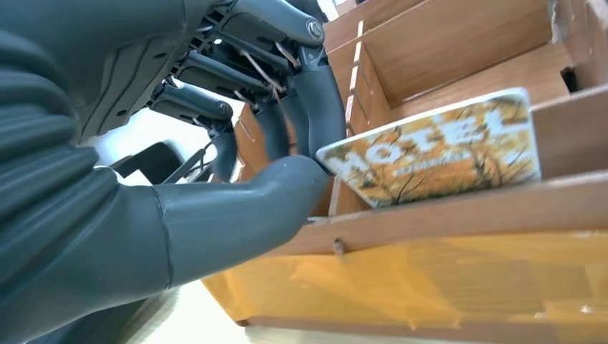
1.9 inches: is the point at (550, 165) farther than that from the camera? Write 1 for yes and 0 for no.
1

